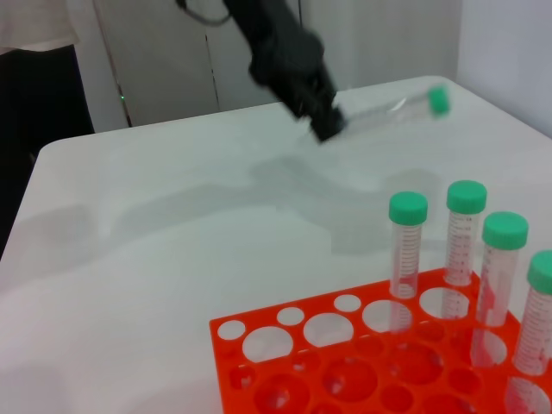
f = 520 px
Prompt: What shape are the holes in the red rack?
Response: Round

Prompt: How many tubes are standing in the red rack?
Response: There are four tubes standing in the red rack.

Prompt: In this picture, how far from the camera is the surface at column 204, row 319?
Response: Approximately 42.3 centimetres.

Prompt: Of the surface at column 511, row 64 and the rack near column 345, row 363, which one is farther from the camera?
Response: The surface at column 511, row 64.

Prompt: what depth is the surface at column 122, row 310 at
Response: Close to 43.9 centimetres.

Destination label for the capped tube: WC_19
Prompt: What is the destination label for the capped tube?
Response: WC_19

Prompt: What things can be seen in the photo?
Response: A white table, a red rack, clear tubes with green caps, and a black robotic gripper holding a tube.

